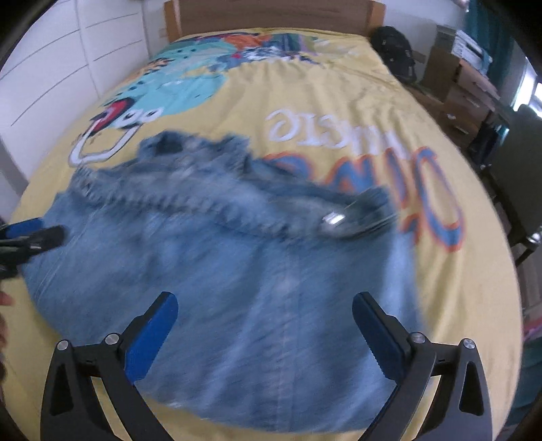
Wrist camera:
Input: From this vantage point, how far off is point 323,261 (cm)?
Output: 19 centimetres
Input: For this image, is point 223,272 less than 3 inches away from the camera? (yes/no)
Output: no
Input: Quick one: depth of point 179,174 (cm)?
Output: 21 centimetres
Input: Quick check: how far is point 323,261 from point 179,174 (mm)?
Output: 175 millimetres
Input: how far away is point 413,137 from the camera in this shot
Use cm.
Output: 34 centimetres
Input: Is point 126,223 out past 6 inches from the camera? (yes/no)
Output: yes
